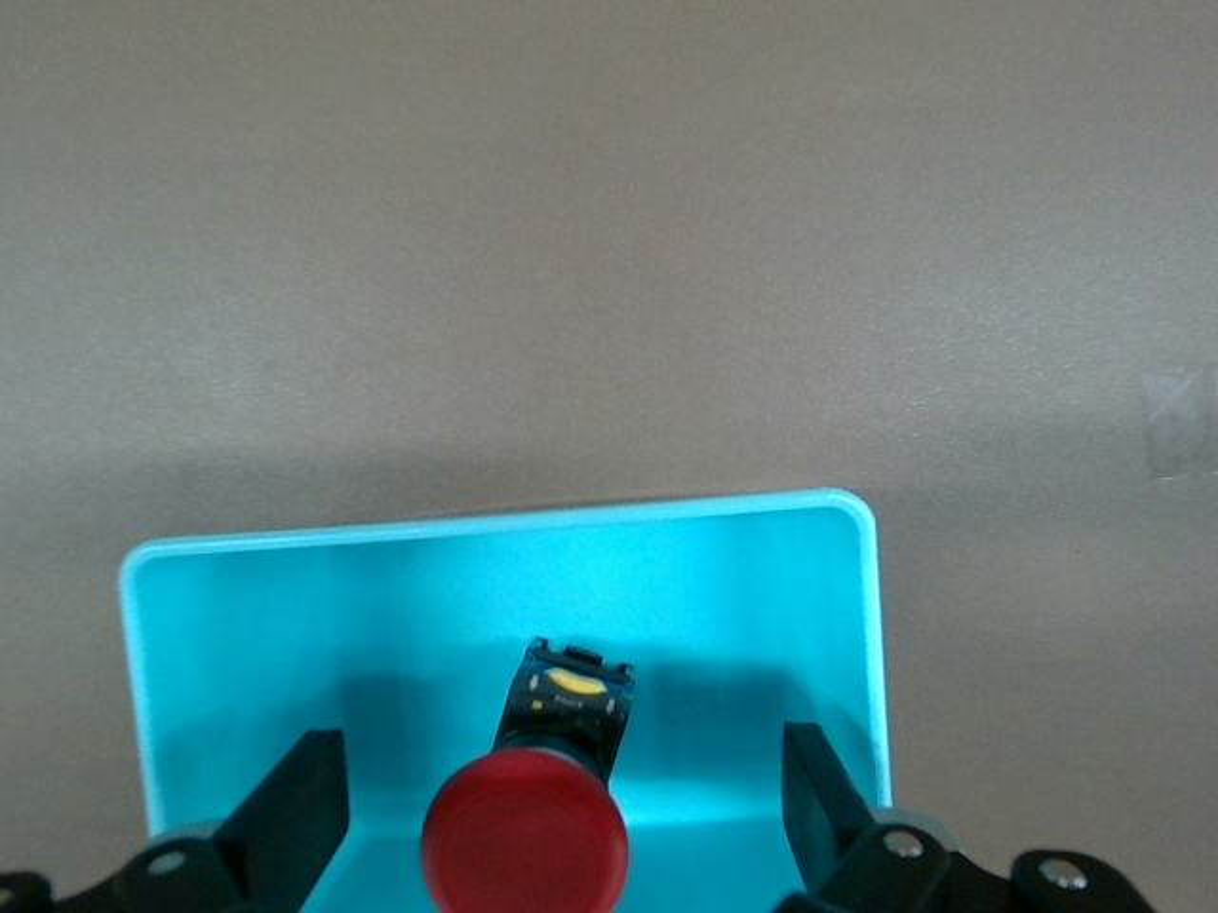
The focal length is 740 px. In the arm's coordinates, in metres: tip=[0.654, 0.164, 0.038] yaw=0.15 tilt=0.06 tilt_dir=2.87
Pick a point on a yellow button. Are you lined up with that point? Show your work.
Yellow button: pixel (573, 683)
Going straight down, the gripper lands at: (568, 743)
Gap right in the image ≈ 0.001 m
Gap up in the image ≈ 0.011 m
Image right, in the arm's axes = (cos(yaw), sin(yaw)) = (cos(0.15), sin(0.15)) = (0.989, 0.149)
Image up, in the arm's axes = (-sin(yaw), cos(yaw)) = (-0.149, 0.989)
Move = gap right * image right + gap up * image up = 0.001 * (0.989, 0.149) + 0.011 * (-0.149, 0.989) = (-0.001, 0.011) m
New position = tip + move = (0.654, 0.164) + (-0.001, 0.011) = (0.653, 0.175) m
Distance to move = sqrt((-0.001)^2 + 0.011^2) = 0.011 m
Lined up (within 0.02 m)? 0.011 < 0.02, so yes
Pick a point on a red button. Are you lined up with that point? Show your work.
Red button: pixel (522, 832)
Going straight down, the gripper lands at: (568, 743)
Gap right in the image ≈ -0.004 m
Gap up in the image ≈ -0.001 m
Image right, in the arm's axes = (cos(yaw), sin(yaw)) = (cos(0.15), sin(0.15)) = (0.989, 0.149)
Image up, in the arm's axes = (-sin(yaw), cos(yaw)) = (-0.149, 0.989)
Move = gap right * image right + gap up * image up = -0.004 * (0.989, 0.149) + (-0.001) * (-0.149, 0.989) = (-0.004, -0.002) m
New position = tip + move = (0.654, 0.164) + (-0.004, -0.002) = (0.650, 0.162) m
Distance to move = sqrt((-0.004)^2 + (-0.002)^2) = 0.004 m
Lined up (within 0.02 m)? 0.004 < 0.02, so yes
